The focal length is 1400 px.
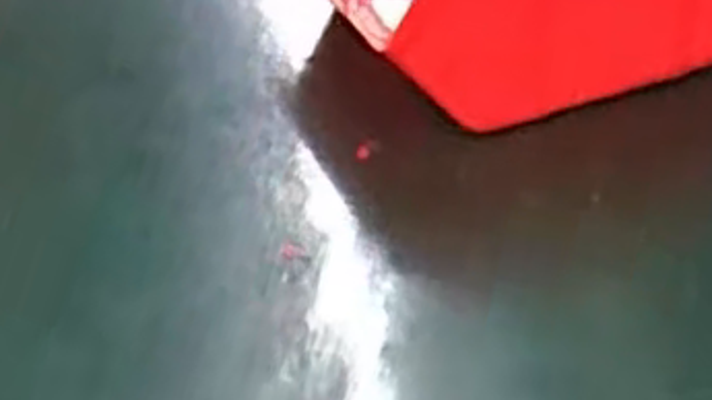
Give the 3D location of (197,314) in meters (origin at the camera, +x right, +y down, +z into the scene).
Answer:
(-0.040, 0.029, 0.362)

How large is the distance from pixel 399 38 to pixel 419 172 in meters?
0.042

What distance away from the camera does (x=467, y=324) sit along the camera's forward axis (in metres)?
0.348

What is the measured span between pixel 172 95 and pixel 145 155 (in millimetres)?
29

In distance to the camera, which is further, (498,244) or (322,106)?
(322,106)

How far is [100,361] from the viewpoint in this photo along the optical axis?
1.151 ft

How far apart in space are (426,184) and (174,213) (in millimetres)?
71

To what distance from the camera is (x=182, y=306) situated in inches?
14.37

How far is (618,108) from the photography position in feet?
1.370

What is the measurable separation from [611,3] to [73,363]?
6.81 inches

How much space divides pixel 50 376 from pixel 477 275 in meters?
0.109

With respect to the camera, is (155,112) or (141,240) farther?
(155,112)

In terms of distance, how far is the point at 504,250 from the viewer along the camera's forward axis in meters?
0.371

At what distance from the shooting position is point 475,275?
364 mm

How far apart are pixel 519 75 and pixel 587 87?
0.087 feet

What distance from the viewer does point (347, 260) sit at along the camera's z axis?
37.4 centimetres

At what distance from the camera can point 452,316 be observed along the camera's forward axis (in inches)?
13.79

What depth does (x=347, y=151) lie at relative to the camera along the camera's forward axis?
1.330ft

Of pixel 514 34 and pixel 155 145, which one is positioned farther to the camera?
pixel 155 145

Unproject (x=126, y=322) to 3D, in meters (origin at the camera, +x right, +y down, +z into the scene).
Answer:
(-0.057, 0.031, 0.359)

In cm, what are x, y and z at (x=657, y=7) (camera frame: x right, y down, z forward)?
(8.7, -5.5, 39.4)
